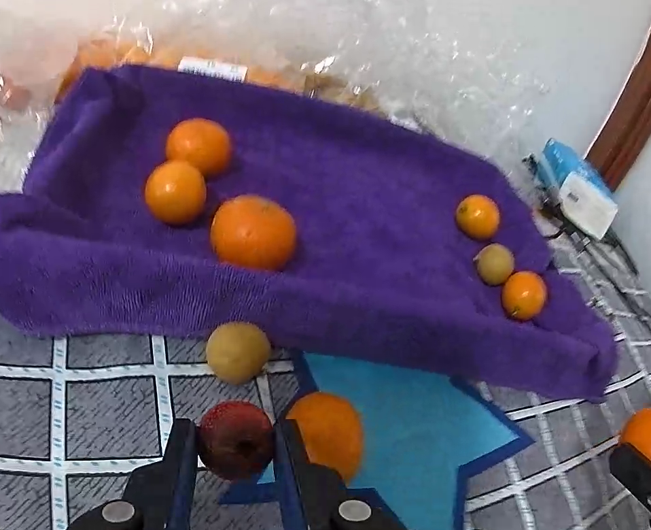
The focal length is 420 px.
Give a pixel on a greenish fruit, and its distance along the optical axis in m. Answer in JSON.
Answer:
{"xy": [494, 262], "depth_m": 0.268}

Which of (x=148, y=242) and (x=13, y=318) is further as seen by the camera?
(x=148, y=242)

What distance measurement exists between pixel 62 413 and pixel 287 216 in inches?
5.27

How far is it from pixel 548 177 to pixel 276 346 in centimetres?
50.9

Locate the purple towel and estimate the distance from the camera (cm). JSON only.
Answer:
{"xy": [350, 255], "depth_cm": 24.1}

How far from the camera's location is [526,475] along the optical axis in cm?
18.7

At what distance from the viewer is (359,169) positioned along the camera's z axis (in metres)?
0.321

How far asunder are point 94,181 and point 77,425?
13.2cm

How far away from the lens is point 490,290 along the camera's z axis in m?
0.272

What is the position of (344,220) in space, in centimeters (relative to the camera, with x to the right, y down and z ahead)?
(1.2, -2.8, 26.3)

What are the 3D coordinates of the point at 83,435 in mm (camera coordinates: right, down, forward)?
(-86, 61, 124)

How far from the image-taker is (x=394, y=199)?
306 millimetres

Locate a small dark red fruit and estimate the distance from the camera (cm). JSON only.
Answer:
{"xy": [236, 439], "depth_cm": 10.0}

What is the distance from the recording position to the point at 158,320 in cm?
15.7

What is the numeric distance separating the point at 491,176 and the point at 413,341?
233 millimetres

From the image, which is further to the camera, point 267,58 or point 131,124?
point 267,58

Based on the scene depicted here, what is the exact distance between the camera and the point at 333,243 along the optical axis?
0.243 m

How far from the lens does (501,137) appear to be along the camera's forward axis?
45.7 cm

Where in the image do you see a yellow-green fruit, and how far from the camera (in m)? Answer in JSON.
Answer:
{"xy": [238, 352], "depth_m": 0.155}

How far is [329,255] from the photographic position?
234 millimetres

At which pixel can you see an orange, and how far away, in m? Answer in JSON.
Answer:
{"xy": [329, 435], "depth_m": 0.138}

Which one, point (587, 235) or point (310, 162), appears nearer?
point (310, 162)
